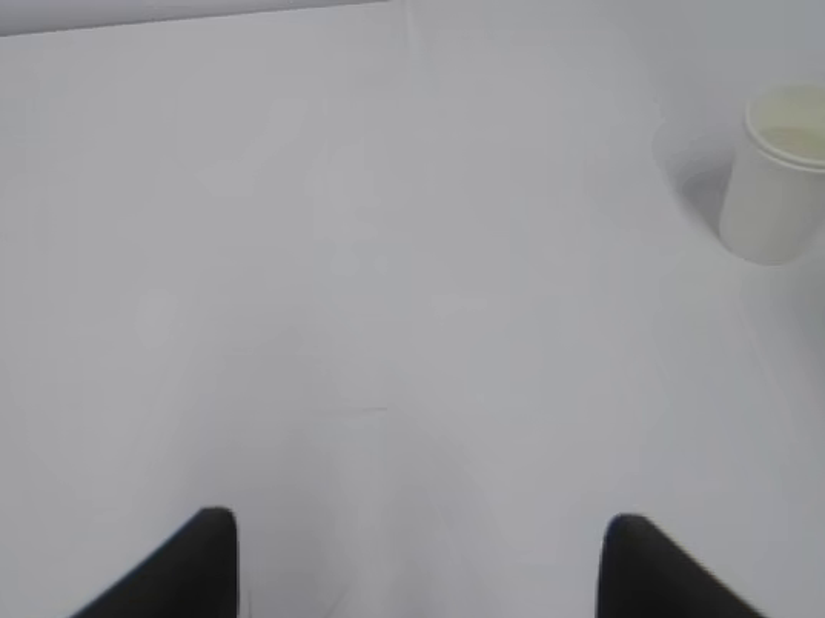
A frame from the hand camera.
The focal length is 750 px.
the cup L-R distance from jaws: Right by 198mm
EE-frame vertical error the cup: Up by 14mm
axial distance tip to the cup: 306mm
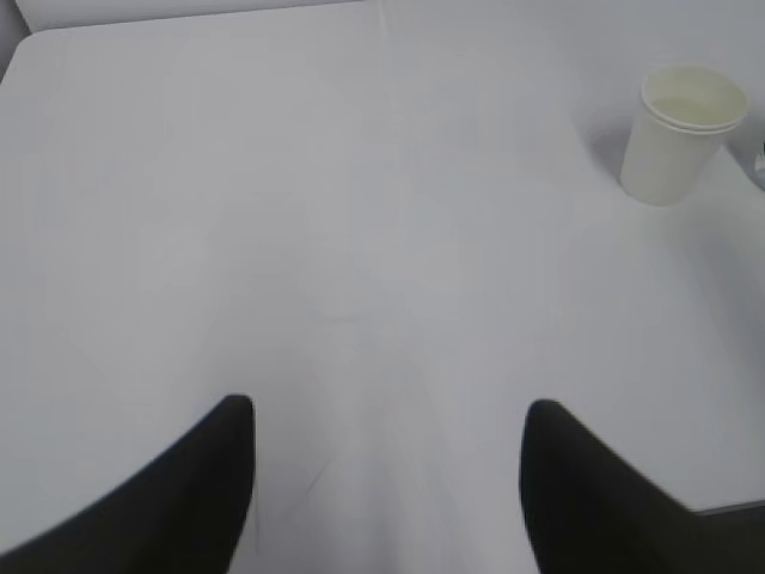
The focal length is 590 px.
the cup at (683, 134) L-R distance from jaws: Right by 199mm
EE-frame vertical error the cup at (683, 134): Up by 13mm
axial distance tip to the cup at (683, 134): 307mm
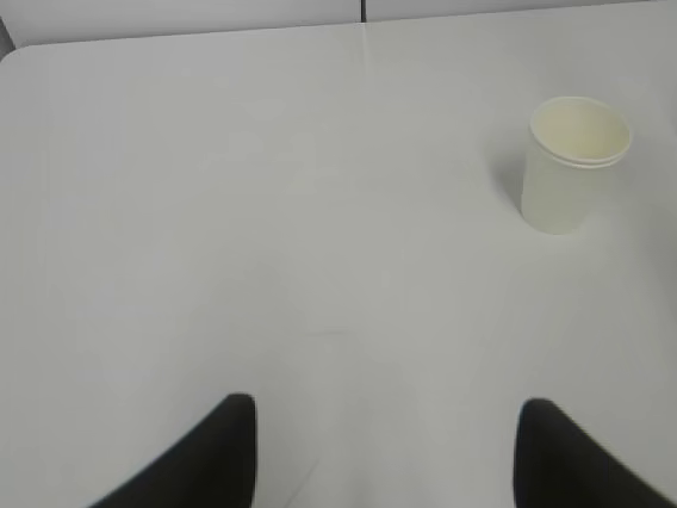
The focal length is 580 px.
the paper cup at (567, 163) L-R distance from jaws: Right by 119mm
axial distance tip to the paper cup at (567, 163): 287mm
